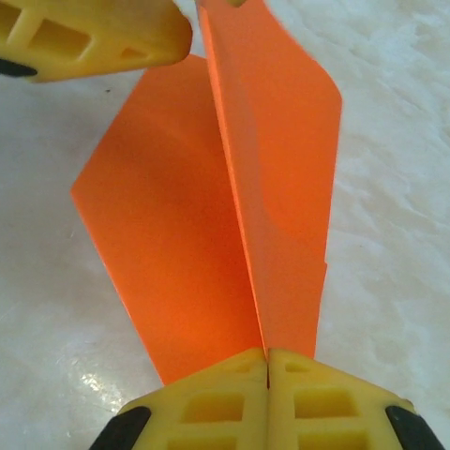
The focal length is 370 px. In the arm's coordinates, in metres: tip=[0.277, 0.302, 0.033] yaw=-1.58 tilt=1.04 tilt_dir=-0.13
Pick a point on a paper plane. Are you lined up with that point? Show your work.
Paper plane: pixel (282, 188)
Going straight down, the gripper lands at: (250, 386)
Offset right in the image: about 0.011 m
Offset up in the image: about 0.076 m
Image right, in the arm's axes = (cos(yaw), sin(yaw)) = (cos(-1.58), sin(-1.58)) = (-0.009, -1.000)
Image up, in the arm's axes = (-sin(yaw), cos(yaw)) = (1.000, -0.009)
Move = offset right * image right + offset up * image up = 0.011 * (-0.009, -1.000) + 0.076 * (1.000, -0.009) = (0.076, -0.012) m
Goal = tip + move = (0.277, 0.302) + (0.076, -0.012) = (0.353, 0.290) m
Length of the move = sqrt(0.076^2 + (-0.012)^2) = 0.077 m
Lined up (within 0.02 m)? 0.077 >= 0.02, so no
